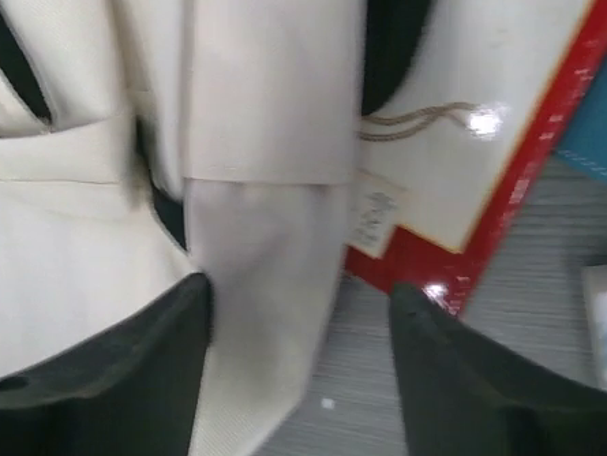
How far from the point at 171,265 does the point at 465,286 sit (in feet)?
0.393

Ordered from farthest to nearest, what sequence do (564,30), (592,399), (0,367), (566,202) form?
(0,367) > (566,202) > (564,30) > (592,399)

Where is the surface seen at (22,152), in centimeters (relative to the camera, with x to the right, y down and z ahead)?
(-11.5, -3.1, 21.9)

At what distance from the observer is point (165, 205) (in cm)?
19.8

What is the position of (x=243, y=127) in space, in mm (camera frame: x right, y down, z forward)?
(-18, -29, 156)

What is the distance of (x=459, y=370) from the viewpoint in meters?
0.083

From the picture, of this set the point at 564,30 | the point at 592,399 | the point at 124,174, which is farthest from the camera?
the point at 124,174

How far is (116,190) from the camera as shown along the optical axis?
8.53 inches

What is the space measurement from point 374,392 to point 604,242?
107 millimetres

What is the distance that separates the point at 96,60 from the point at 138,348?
138 mm

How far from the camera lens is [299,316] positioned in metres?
0.178

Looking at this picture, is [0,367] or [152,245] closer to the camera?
[152,245]

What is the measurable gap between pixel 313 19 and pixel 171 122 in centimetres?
5.5

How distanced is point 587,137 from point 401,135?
57mm

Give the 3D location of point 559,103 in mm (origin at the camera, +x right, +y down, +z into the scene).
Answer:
(78, -38, 160)

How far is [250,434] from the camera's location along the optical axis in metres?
0.188

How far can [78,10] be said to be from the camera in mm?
186

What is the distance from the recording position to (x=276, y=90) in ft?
0.508

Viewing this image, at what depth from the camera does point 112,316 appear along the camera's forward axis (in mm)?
255

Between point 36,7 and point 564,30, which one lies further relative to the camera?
point 36,7

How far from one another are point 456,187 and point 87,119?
13.9 cm

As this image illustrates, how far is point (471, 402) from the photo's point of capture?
7.6 centimetres

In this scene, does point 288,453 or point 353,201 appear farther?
point 288,453
